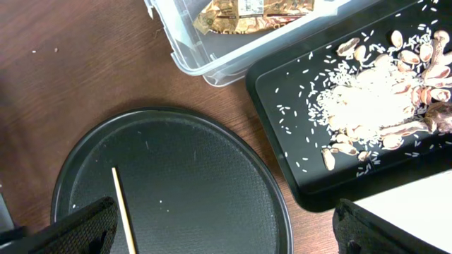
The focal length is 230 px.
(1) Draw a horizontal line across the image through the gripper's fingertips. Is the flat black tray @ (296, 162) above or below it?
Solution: Above.
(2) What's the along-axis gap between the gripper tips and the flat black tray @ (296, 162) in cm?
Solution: Approximately 17.7 cm.
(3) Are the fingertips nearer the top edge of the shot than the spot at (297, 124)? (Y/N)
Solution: N.
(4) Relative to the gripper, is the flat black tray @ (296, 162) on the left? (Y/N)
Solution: N.
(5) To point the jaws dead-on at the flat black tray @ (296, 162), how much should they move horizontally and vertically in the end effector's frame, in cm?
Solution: Right by 9.2 cm, down by 9.3 cm.
